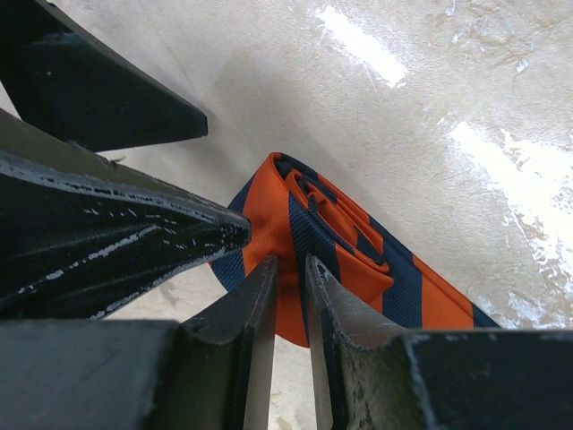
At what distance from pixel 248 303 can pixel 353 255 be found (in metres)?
0.066

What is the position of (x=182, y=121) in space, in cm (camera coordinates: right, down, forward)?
(-5.5, -4.9, 17.3)

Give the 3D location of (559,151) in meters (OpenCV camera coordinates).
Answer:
(0.114, -0.030, 0.150)

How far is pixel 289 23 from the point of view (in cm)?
18.0

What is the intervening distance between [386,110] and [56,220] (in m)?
0.144

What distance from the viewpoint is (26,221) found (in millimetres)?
86

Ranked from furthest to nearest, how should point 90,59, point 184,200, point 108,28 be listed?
point 108,28 → point 90,59 → point 184,200

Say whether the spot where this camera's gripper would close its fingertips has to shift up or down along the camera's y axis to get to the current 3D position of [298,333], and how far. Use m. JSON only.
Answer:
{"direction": "down", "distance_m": 0.034}

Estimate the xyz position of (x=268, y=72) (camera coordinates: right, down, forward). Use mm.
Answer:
(-14, -79, 188)

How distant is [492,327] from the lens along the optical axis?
166 millimetres

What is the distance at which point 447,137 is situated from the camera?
16.4 centimetres

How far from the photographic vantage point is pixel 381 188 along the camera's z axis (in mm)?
177

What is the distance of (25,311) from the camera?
0.321 feet

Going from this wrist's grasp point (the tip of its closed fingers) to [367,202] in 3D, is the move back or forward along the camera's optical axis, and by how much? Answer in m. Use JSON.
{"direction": "forward", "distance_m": 0.031}

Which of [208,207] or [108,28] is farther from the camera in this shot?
[108,28]

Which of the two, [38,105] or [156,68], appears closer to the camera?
[38,105]

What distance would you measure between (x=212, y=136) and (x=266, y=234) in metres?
0.086

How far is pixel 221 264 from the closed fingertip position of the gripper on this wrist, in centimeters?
3.1

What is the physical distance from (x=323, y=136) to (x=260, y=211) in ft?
0.196

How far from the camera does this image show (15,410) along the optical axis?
29 millimetres

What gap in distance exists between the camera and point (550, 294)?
0.159 m

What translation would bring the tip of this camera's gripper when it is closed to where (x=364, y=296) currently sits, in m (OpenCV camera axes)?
(0.032, 0.015, 0.004)

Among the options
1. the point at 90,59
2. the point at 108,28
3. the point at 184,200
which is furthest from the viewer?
the point at 108,28

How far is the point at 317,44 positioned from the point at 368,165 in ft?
0.217

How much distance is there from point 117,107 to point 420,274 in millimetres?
161

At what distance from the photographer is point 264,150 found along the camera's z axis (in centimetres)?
19.5
